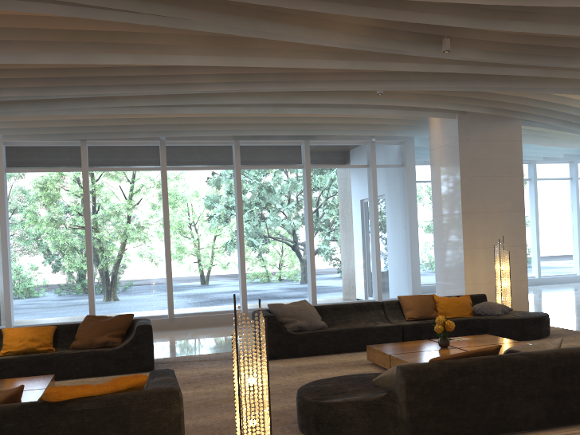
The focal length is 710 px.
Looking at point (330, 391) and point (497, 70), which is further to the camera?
point (497, 70)

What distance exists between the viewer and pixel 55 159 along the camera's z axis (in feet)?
43.5

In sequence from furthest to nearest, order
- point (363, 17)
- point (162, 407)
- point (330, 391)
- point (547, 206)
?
1. point (547, 206)
2. point (363, 17)
3. point (330, 391)
4. point (162, 407)

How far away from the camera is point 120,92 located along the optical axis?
9369mm

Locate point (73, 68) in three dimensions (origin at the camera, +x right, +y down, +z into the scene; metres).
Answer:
(-2.66, -1.83, 9.13)

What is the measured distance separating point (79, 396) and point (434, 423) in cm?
232

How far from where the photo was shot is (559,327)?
10515 mm

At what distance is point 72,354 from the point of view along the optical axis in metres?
8.39

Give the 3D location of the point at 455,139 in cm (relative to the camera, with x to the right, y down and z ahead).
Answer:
(289, -138, 1224)

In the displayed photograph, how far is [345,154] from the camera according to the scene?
14.4 m

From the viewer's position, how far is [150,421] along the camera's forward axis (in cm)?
438

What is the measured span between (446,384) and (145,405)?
2.01 m

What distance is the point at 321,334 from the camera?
903cm

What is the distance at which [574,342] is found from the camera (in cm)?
889

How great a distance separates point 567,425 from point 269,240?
30.8 ft

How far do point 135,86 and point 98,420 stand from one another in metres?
5.88

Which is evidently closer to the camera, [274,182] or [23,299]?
[23,299]

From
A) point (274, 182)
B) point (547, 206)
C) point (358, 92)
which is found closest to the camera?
point (358, 92)

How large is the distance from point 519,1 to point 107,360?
5953 millimetres

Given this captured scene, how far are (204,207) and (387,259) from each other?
3875 mm

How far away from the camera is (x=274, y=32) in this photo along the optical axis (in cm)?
690

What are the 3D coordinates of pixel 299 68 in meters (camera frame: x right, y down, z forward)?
(0.13, -1.90, 9.20)

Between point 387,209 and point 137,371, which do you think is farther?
point 387,209
